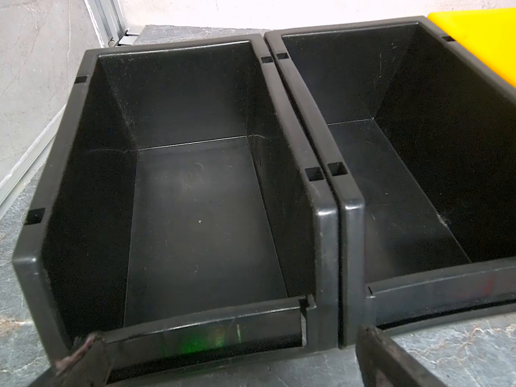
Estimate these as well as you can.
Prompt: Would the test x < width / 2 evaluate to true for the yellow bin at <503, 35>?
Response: no

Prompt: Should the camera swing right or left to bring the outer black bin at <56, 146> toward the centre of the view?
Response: left

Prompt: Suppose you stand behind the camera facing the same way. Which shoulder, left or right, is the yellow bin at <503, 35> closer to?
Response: right

